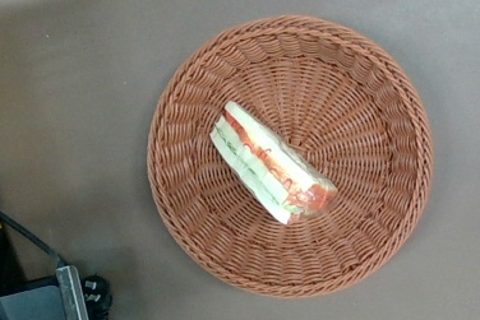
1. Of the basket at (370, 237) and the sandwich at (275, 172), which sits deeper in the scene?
the basket
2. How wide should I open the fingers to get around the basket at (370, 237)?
29.1 centimetres
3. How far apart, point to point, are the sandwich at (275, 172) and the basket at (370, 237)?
15.2 centimetres
